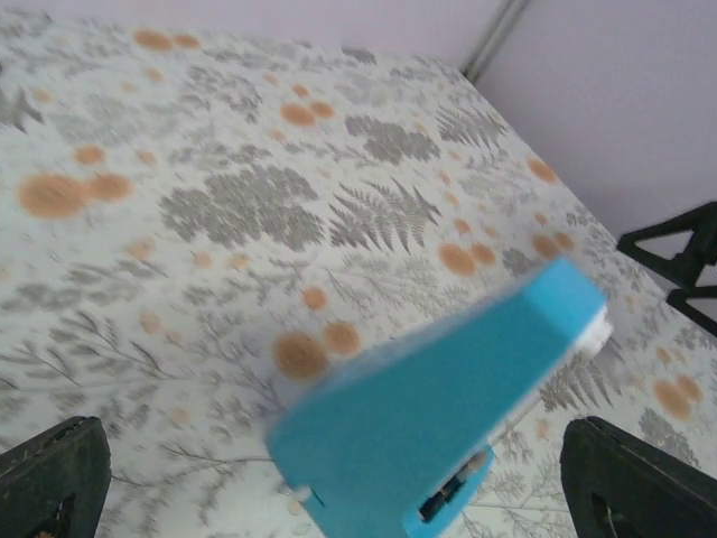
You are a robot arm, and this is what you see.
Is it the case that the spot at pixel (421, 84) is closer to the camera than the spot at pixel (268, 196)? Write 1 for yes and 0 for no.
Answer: 0
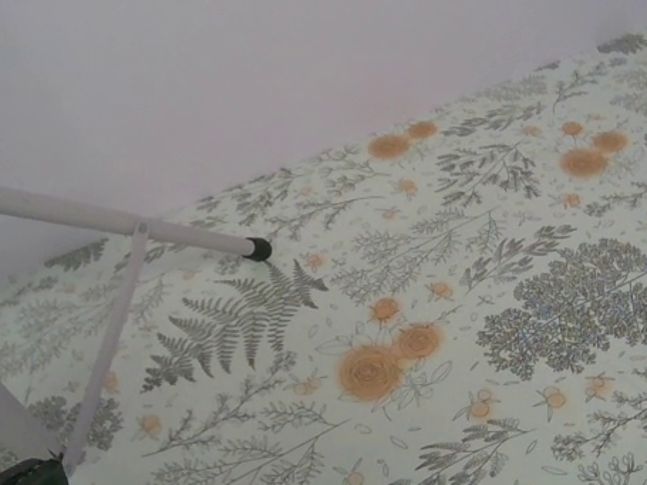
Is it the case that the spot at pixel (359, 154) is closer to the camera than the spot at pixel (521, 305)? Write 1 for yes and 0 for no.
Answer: 0
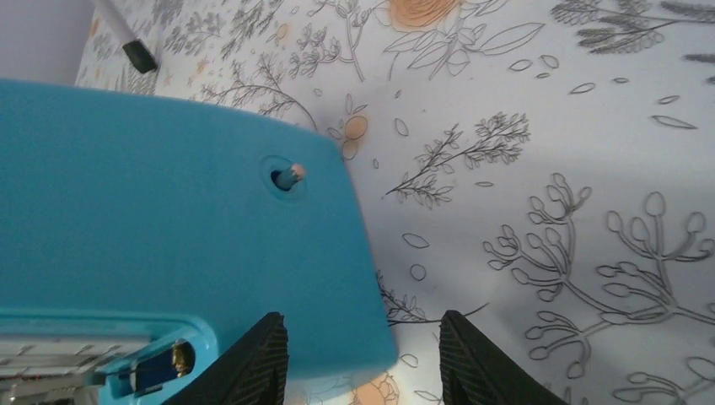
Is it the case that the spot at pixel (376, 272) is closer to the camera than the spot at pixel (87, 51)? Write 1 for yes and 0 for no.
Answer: 1
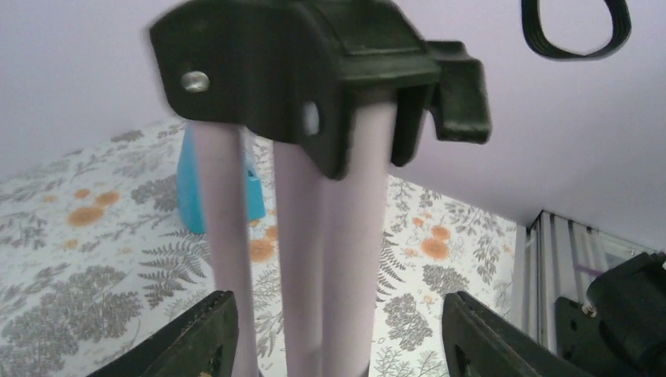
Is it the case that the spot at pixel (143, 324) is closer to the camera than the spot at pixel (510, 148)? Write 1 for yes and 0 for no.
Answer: 1
